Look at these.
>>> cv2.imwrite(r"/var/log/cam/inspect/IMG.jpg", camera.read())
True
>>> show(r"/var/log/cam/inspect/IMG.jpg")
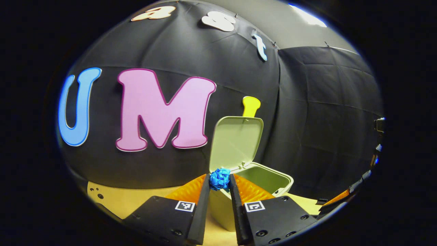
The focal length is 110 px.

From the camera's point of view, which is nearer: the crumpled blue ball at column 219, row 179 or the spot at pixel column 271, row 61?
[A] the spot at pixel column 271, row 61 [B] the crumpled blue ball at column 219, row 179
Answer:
[B]
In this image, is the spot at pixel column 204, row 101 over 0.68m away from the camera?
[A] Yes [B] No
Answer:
[B]
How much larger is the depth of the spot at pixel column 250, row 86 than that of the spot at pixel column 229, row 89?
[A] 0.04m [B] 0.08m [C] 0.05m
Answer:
[B]
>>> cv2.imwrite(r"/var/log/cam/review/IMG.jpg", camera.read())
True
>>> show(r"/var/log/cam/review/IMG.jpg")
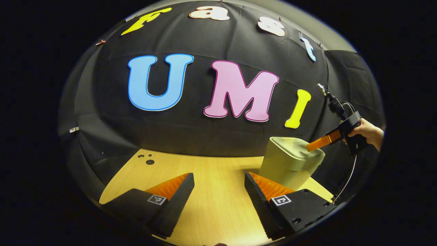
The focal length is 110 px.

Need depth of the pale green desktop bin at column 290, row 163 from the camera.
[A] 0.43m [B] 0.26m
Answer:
[B]
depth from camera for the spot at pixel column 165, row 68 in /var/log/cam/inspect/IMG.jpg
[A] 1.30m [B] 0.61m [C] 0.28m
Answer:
[C]
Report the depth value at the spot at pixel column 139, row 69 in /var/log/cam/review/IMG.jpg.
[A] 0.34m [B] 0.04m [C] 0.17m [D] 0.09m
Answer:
[A]
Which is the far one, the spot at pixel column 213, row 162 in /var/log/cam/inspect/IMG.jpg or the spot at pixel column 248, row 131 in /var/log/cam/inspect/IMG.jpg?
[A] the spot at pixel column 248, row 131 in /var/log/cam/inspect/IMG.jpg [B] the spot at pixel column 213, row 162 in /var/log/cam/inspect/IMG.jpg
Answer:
[A]
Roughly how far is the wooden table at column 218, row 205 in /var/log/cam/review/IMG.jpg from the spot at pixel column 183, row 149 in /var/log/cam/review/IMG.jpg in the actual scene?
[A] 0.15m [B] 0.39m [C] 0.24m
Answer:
[B]
